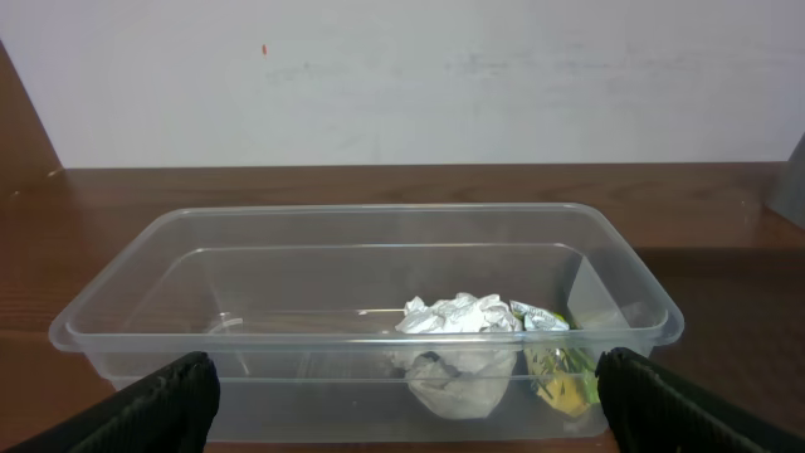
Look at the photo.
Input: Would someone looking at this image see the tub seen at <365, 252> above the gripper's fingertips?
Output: Yes.
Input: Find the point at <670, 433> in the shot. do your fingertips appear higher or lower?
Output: The fingertips are higher in the shot.
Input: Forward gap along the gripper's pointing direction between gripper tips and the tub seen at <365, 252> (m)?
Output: Estimated 0.204m.
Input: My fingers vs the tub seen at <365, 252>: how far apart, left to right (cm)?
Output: Looks like 3.1cm left.
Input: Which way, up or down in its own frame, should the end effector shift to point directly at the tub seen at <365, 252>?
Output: It's down.
